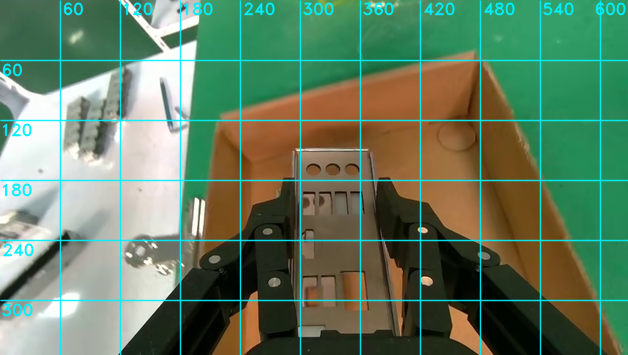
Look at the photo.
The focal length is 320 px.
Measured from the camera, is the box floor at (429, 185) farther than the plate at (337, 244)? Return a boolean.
True
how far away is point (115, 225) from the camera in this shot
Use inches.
Around 17.0 inches
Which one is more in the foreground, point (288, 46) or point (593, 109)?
Point (593, 109)
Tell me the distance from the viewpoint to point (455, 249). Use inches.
Around 4.3 inches
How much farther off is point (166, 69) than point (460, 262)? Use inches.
Around 17.8 inches
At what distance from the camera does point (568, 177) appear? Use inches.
Around 7.8 inches
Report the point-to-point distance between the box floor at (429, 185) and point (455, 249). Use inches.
Around 4.5 inches
